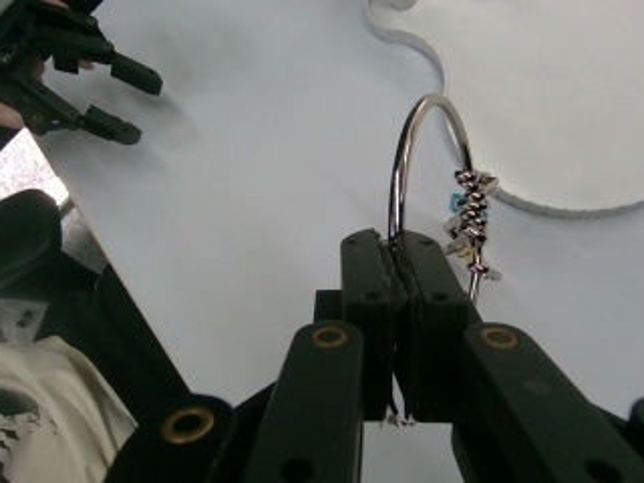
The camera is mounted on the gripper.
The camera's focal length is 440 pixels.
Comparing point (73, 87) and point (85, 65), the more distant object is point (73, 87).
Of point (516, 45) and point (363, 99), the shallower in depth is point (516, 45).
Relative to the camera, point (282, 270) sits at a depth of 328 millimeters.
